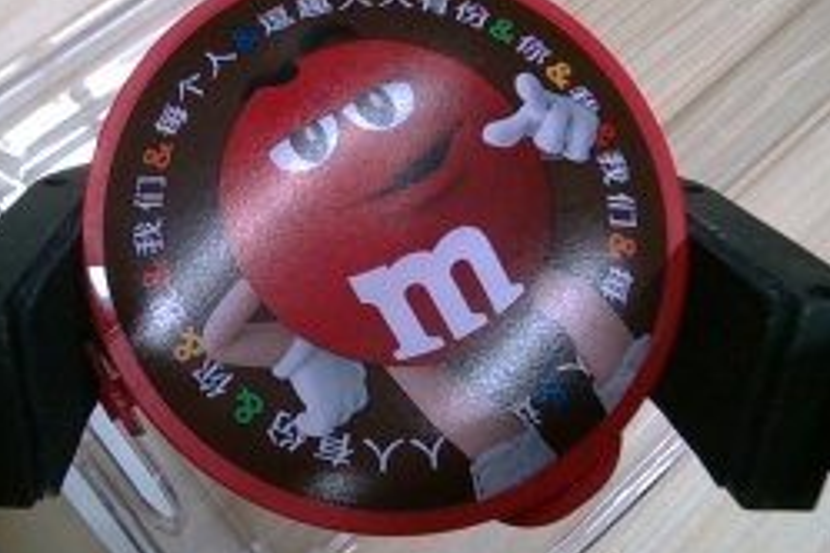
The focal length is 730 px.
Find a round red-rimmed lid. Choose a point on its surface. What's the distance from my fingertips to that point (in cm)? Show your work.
Where the fingertips would meet: pixel (381, 226), depth ≈ 11.2 cm
Round red-rimmed lid: pixel (381, 238), depth ≈ 8.3 cm
Forward = object depth − fingertip depth = 8.3 − 11.2 = -2.9 cm
Right of the fingertips ≈ -0.3 cm
Down from the fingertips ≈ 0.1 cm
Distance = √(forward² + right² + down²) = √((-2.9)² + (-0.3)² + 0.1²) = 2.9 cm
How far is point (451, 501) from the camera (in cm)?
7.6
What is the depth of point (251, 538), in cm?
17.6
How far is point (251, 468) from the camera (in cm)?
7.6
